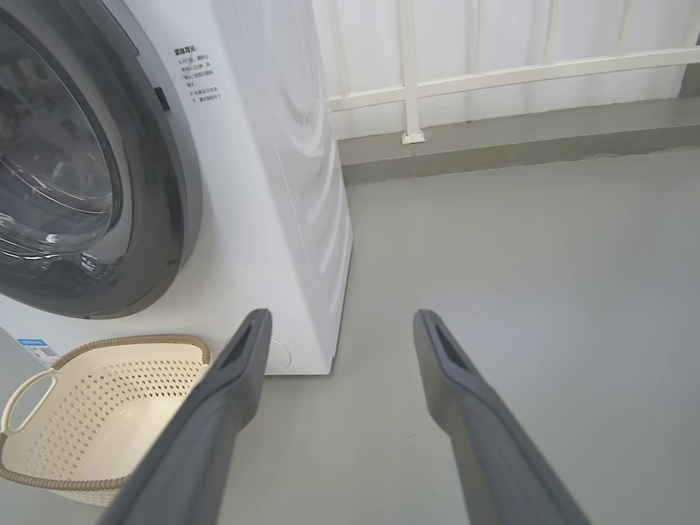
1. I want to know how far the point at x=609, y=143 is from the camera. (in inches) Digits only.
38.9
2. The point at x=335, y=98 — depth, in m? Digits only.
1.060
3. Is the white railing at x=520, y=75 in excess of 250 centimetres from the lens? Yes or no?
no
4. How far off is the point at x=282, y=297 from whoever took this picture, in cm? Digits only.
45.5
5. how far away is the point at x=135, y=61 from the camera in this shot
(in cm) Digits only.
27.2
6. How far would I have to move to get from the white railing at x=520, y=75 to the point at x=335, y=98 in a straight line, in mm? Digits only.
530
